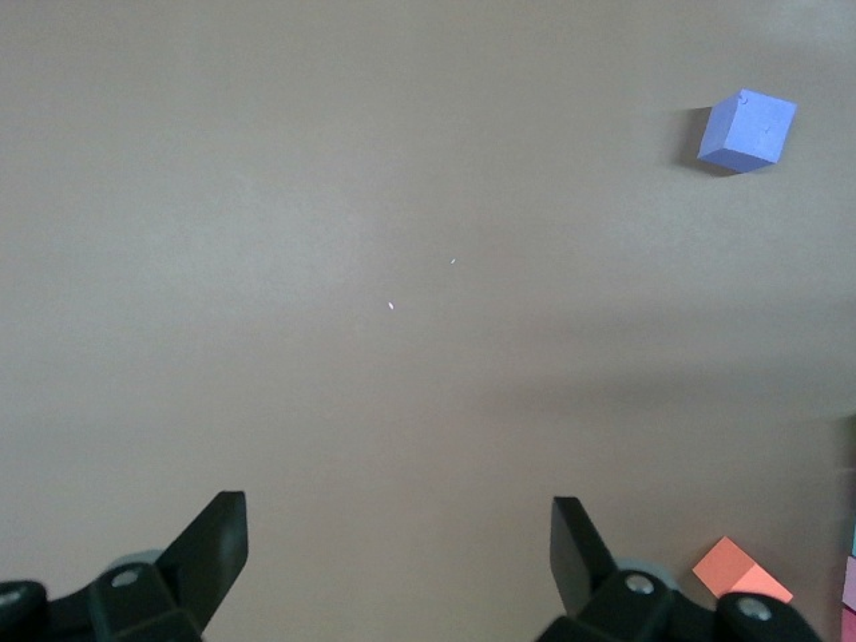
Operator: If the fingers spread to 20 cm, is the sky blue block @ (751, 123) too wide for them?
Robot: no
Operator: To get the sky blue block @ (751, 123) onto the orange block @ (726, 569), is the required image direction down or up?
Robot: down
Operator: To sit in the horizontal centre of the image, should the orange block @ (726, 569) move right or left?
Robot: left
Operator: Identify the direction, left or right, in which the sky blue block @ (751, 123) must move to be horizontally centred in the picture.
Robot: left
